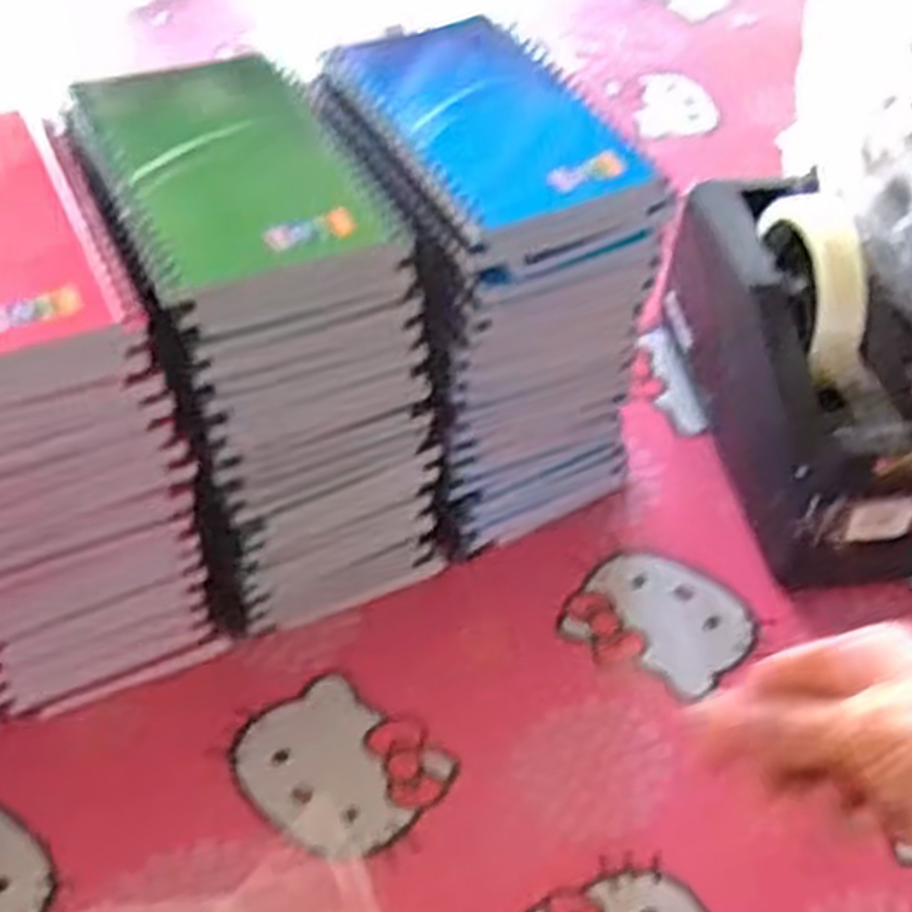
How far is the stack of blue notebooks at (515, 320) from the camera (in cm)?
54.5
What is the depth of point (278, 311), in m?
0.46
